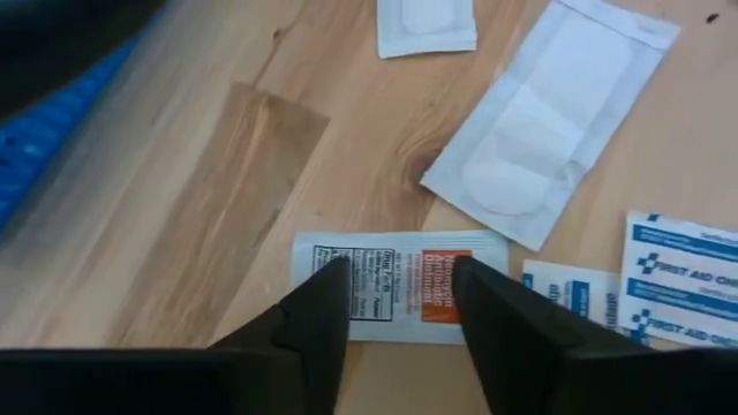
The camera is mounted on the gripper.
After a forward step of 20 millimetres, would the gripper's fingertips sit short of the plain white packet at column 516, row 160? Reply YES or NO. NO
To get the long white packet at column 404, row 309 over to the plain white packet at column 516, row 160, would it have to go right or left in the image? Right
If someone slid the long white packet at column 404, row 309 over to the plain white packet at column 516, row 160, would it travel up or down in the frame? Up
